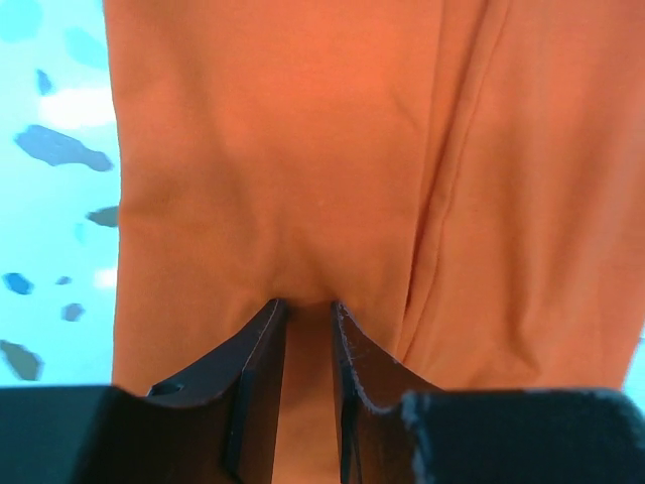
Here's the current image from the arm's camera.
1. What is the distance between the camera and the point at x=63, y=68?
Approximately 12.5 cm.
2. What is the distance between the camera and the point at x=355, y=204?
Approximately 14.2 cm.
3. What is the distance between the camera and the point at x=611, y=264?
Approximately 15.9 cm.
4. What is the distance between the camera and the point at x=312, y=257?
Approximately 14.4 cm.
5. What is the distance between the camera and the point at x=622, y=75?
Approximately 14.2 cm.
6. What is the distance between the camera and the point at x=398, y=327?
Approximately 15.1 cm.
